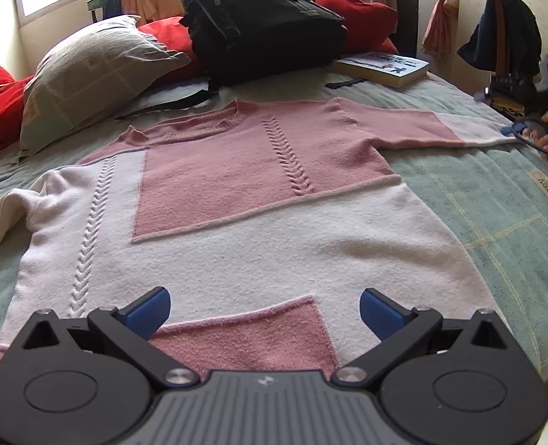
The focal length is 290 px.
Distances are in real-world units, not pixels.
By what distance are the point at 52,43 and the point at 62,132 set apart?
6.606 ft

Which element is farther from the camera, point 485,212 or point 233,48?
point 233,48

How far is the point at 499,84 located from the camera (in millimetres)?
320

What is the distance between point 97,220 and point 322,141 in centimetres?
28.2

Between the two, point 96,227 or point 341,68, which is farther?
point 341,68

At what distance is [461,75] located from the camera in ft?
4.721

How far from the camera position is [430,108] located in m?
0.487

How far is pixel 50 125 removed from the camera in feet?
1.571

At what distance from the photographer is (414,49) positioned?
1623 mm

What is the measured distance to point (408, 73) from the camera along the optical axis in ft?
1.936

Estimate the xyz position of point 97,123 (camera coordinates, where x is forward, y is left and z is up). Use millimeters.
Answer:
(528, 382, 216)

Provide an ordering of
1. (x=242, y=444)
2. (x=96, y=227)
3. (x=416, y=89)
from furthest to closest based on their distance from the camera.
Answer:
(x=416, y=89), (x=96, y=227), (x=242, y=444)

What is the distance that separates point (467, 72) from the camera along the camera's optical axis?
4.486 ft

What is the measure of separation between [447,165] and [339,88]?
29.7 cm

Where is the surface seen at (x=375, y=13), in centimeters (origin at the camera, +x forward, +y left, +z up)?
(71.5, -32.8, 66.1)

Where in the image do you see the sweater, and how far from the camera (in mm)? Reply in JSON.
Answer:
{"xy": [253, 231], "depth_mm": 256}

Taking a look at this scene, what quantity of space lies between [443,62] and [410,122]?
1.787 m

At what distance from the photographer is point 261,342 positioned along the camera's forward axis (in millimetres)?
185
